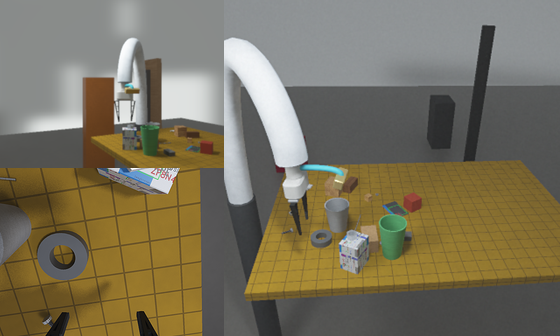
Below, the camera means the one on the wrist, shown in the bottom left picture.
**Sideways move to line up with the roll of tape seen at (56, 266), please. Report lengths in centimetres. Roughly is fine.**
The horizontal offset in the image from the tool tip to the roll of tape seen at (56, 266) is 6 cm left.

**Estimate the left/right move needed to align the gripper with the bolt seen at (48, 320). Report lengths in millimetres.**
The lateral offset of the bolt seen at (48, 320) from the gripper fingertips is 82 mm left.

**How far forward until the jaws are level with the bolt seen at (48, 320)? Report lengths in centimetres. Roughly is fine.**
The along-axis distance from the fingertips to the bolt seen at (48, 320) works out to 7 cm.

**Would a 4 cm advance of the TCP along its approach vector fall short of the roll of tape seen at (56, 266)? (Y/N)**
Y

